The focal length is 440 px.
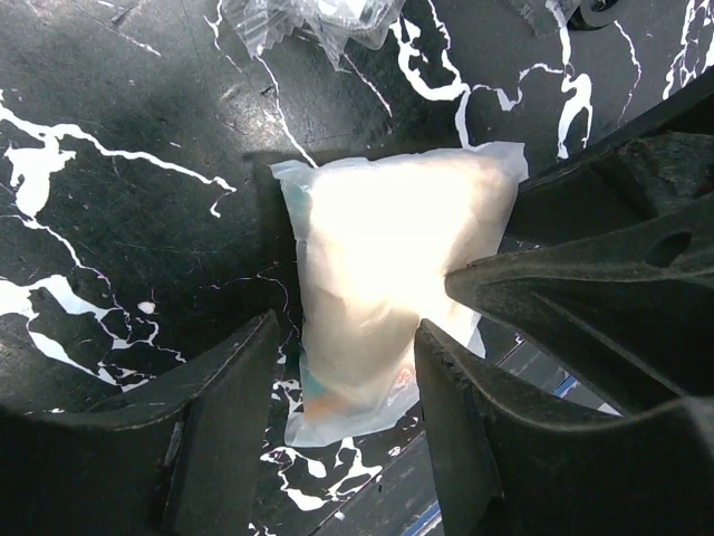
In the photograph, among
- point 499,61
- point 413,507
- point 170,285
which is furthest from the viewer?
point 413,507

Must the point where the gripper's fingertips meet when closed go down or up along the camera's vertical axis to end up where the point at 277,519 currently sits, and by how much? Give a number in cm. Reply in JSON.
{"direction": "down", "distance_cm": 9.3}

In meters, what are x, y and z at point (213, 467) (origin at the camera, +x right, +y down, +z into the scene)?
(-0.026, 0.038, 0.083)

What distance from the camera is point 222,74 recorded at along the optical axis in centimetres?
11.2

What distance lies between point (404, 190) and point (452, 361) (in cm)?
5.3

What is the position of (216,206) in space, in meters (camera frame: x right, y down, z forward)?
(-0.038, -0.019, 0.125)

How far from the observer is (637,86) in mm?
186

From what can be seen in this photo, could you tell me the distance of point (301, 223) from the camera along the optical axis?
12.5 cm

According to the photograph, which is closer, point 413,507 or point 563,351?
point 563,351

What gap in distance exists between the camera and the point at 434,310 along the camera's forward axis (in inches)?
5.95

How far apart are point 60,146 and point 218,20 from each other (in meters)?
0.048

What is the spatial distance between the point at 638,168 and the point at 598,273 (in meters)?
0.045

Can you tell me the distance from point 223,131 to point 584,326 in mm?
111

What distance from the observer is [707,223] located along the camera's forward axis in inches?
3.12

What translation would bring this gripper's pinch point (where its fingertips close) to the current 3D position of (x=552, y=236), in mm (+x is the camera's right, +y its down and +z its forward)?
(77, -32, 10)

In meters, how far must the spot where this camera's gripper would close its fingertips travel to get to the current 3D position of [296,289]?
0.020

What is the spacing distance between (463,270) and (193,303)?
8.7cm

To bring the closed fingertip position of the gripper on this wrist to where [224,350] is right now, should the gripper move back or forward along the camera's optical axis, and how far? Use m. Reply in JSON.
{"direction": "back", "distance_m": 0.039}

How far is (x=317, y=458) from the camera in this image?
19.0cm

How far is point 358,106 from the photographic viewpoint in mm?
132

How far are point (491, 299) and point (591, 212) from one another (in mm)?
44

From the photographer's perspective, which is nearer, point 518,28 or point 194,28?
point 194,28

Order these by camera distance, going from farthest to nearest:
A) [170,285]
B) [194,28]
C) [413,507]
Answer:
1. [413,507]
2. [170,285]
3. [194,28]

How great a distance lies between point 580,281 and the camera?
0.110m

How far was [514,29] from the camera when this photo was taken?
146 mm

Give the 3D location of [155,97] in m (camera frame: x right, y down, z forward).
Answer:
(-0.048, -0.043, 0.107)
